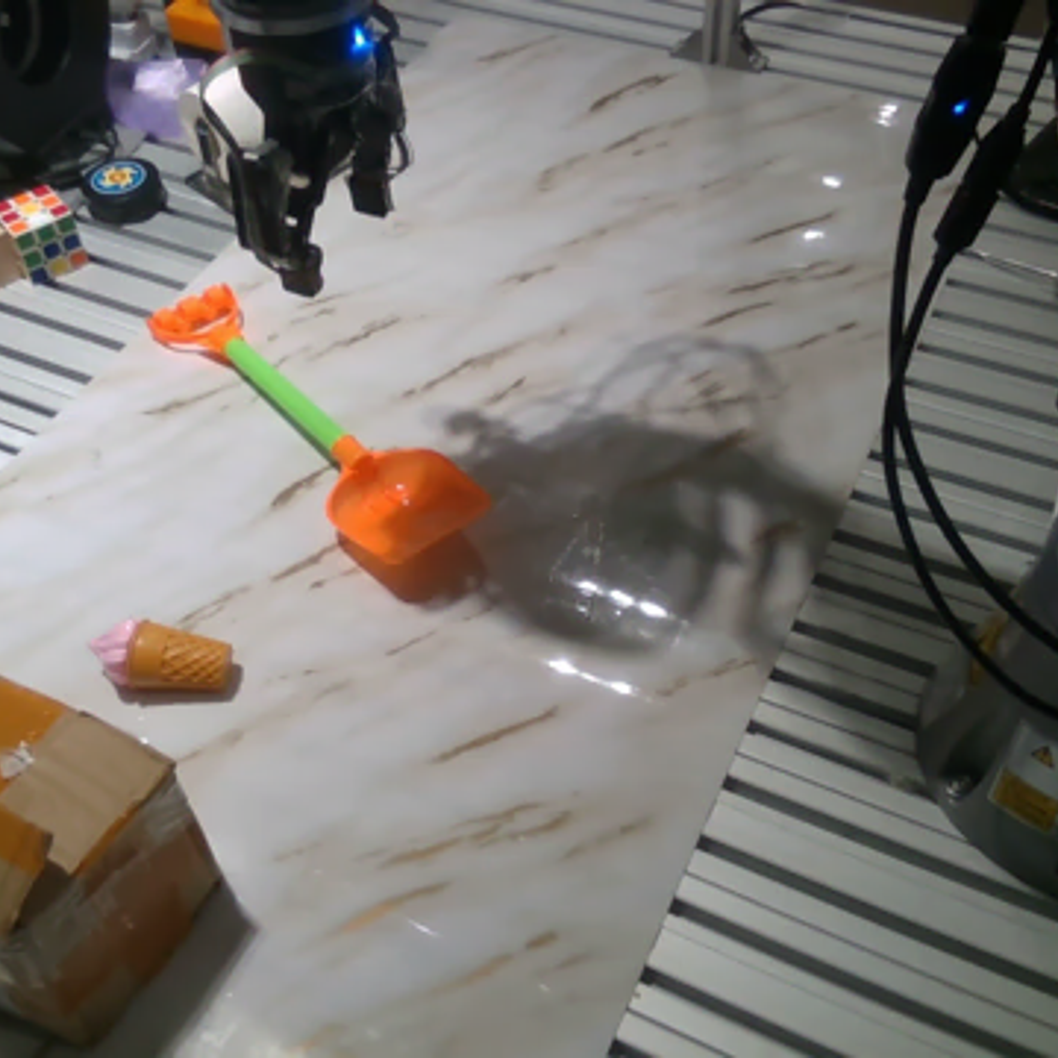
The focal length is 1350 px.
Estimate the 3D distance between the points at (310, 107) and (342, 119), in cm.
4.9
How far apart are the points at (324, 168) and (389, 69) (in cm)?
8.5
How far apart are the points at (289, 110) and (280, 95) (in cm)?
0.9
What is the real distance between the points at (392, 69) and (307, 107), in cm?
10.1
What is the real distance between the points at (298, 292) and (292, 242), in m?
0.038
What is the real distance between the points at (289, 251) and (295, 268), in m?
0.014
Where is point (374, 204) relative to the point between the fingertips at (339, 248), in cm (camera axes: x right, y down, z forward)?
2.0, -3.2, 2.1
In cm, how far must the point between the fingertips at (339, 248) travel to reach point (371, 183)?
4.7
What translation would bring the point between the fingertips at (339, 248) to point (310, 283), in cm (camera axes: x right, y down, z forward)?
-1.2, 2.8, -3.7
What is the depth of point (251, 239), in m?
0.752
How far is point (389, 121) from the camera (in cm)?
82.3
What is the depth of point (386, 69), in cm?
79.3
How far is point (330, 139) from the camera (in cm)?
74.9
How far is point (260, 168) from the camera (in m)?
0.714
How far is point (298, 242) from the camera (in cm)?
76.5
